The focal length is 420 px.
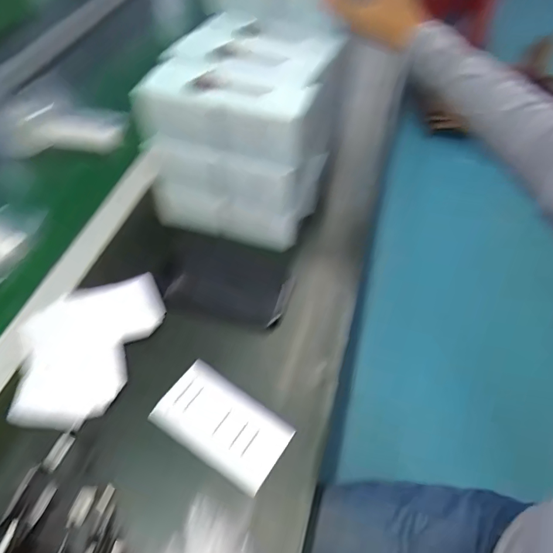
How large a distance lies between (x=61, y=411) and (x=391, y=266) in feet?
1.515

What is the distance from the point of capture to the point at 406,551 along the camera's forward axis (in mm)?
441

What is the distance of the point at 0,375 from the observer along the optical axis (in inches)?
15.96

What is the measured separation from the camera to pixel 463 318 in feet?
2.117

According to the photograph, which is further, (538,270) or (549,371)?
(549,371)

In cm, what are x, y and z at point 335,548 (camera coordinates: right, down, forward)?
(6.4, 29.5, 46.0)

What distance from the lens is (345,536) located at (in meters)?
0.466

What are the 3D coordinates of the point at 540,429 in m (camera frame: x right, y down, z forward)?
(0.415, 0.241, 0.665)

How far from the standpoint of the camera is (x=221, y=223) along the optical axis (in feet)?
1.685

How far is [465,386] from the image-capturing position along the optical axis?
0.688 metres

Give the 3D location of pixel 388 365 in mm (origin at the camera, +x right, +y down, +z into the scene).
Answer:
(188, 149, 712)

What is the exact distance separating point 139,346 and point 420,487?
14.49 inches

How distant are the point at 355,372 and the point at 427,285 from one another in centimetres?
20.2

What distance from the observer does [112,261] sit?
69.3 centimetres

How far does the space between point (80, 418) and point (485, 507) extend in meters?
0.440

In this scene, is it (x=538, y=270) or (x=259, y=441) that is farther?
(x=538, y=270)

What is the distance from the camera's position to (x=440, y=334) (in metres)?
0.670

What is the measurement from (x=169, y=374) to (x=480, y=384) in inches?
19.89

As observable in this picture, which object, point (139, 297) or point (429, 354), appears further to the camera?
point (429, 354)

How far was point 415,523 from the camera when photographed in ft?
1.493

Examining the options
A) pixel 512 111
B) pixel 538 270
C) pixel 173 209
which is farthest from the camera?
pixel 538 270

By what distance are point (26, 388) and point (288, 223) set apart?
314 mm

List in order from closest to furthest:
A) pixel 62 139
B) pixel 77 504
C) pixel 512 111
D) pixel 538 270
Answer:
1. pixel 77 504
2. pixel 512 111
3. pixel 538 270
4. pixel 62 139
